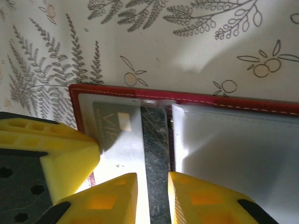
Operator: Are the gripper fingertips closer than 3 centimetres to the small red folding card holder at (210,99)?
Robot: No
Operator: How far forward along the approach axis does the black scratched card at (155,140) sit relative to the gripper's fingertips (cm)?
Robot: Around 1.8 centimetres forward.
